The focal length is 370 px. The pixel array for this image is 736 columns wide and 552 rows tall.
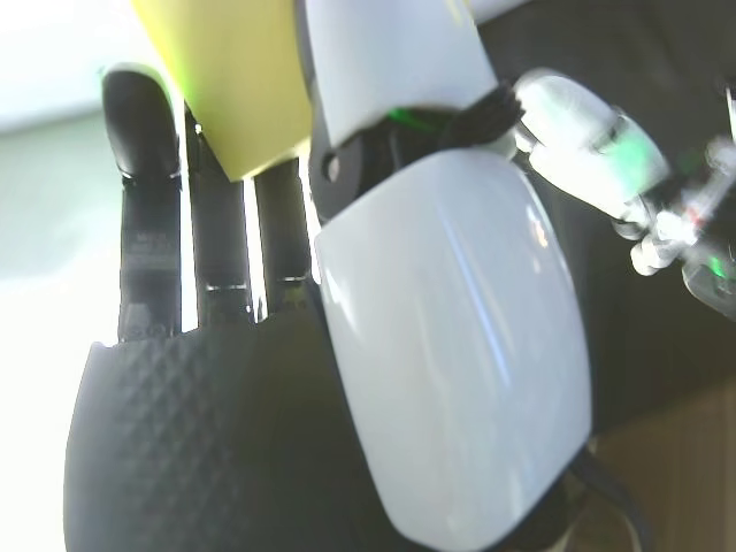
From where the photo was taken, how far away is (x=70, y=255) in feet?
1.160

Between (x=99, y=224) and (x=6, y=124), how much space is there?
0.369ft

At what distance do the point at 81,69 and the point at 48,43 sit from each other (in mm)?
55

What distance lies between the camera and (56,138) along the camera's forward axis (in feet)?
1.151

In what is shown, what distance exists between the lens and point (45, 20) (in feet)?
0.688

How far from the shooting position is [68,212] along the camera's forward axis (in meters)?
0.355

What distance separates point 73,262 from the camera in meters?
0.355

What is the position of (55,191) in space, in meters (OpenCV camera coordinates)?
(-0.313, -0.105, 0.348)

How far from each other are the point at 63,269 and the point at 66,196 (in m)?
0.075

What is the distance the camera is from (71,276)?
0.354m

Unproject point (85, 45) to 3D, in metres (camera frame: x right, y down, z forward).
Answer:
(-0.210, -0.186, 0.253)

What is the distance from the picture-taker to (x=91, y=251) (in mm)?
366

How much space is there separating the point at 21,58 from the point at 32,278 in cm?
19.6

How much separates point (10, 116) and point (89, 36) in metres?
0.126

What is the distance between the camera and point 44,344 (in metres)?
0.334

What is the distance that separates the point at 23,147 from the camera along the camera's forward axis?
33.2cm

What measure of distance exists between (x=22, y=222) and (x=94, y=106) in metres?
0.136

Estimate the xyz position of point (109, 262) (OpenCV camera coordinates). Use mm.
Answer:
(-274, -36, 377)
